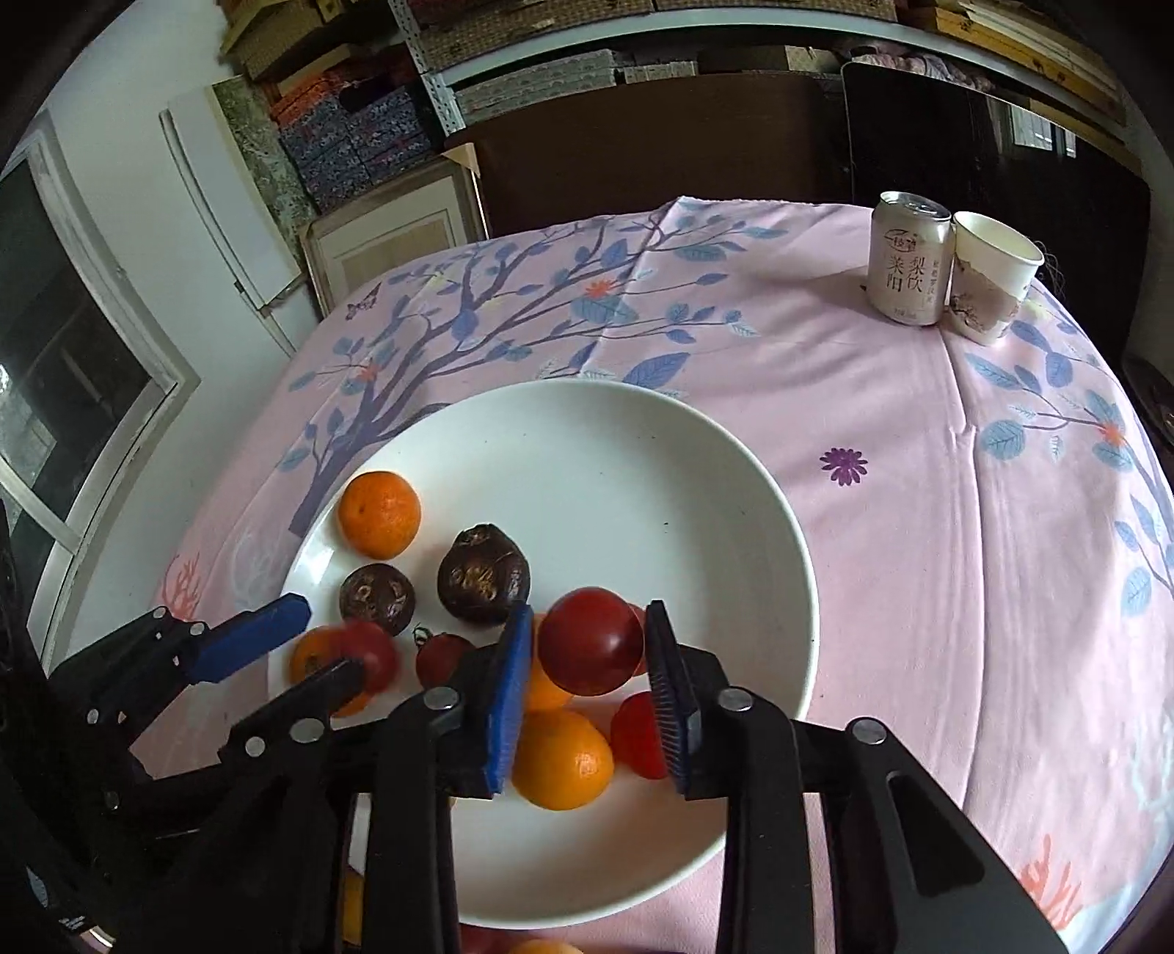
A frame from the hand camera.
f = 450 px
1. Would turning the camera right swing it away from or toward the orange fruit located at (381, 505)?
Away from
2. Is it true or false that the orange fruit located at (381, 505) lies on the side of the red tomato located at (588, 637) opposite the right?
True
